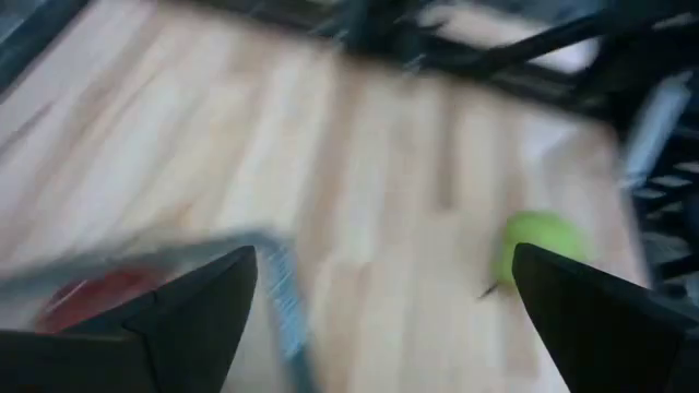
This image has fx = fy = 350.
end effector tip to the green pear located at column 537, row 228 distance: 0.276 m
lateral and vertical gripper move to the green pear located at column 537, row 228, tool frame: 0.164 m right, 0.083 m down
